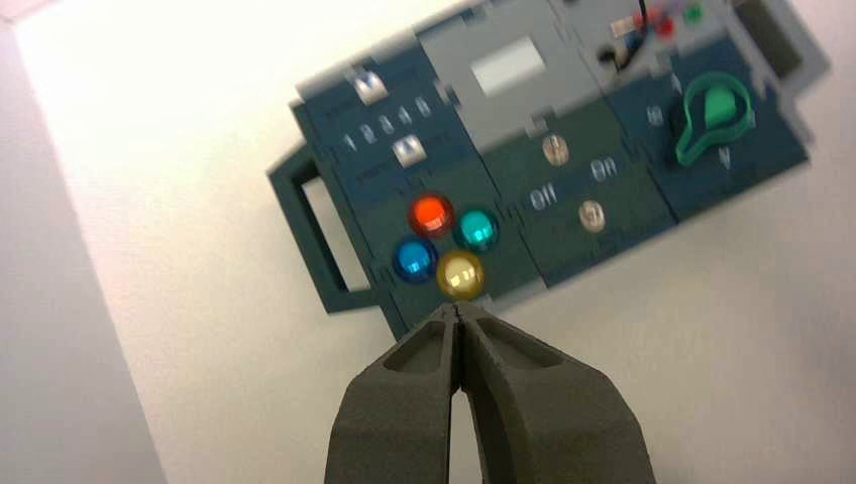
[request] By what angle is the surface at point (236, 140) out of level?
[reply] 0 deg.
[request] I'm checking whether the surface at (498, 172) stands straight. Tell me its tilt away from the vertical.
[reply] 90 deg.
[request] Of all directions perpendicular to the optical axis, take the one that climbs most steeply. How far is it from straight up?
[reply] 82 deg.
